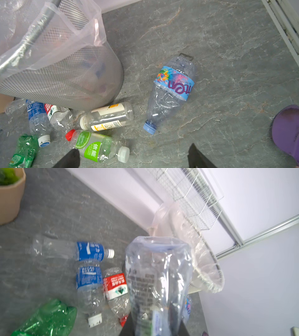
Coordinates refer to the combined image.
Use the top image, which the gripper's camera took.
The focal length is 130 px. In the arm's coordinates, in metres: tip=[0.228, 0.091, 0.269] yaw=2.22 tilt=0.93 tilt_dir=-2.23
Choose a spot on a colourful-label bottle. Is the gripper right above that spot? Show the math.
Colourful-label bottle: pixel (171, 91)
Spot straight below the gripper: (167, 147)
Error right in the picture ≈ 0.028 m
Error up in the picture ≈ 0.118 m
Picture right, in the arm's axes = (cos(yaw), sin(yaw)) = (cos(2.22), sin(2.22)) = (-0.605, 0.797)
Picture up, in the arm's axes = (-sin(yaw), cos(yaw)) = (-0.797, -0.605)
Move = error right × picture right + error up × picture up = 0.028 × (-0.605, 0.797) + 0.118 × (-0.797, -0.605) = (-0.111, -0.049) m
Goal = tip + move = (0.228, 0.091) + (-0.111, -0.049) = (0.117, 0.042) m
Length of the move = √((-0.111)² + (-0.049)²) = 0.121 m
Lined up (within 0.02 m)? 0.121 ≥ 0.02, so no
